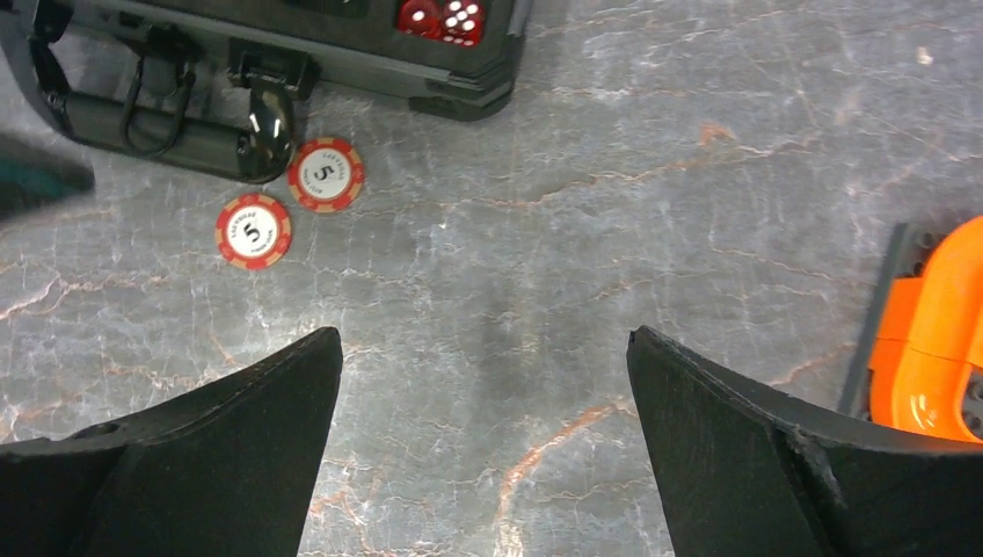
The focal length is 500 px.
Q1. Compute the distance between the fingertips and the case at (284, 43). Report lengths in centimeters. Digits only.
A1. 16.0

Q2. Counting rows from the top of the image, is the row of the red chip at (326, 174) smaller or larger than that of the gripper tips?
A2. smaller

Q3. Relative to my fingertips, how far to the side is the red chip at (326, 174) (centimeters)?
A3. left: 8.4

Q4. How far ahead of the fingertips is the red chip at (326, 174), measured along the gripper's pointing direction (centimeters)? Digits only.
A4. 12.7

